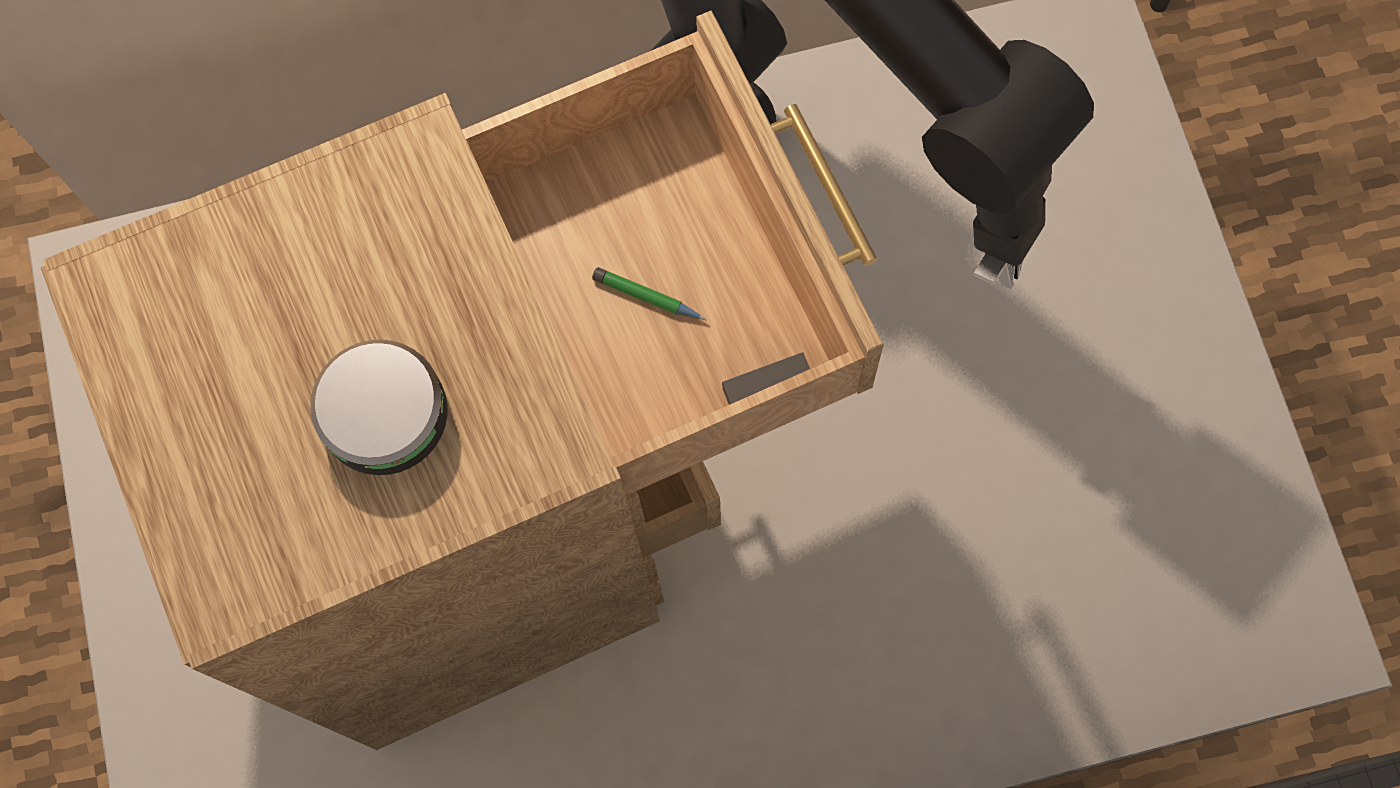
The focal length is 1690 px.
closest between pixel (x=619, y=238) and the can at (x=379, y=407) ... The can at (x=379, y=407)
foreground pick, the pen at (x=643, y=293) vs pixel (x=562, y=639) ... The pen at (x=643, y=293)
pixel (x=521, y=144) distance from viewpoint ... 1.26 m
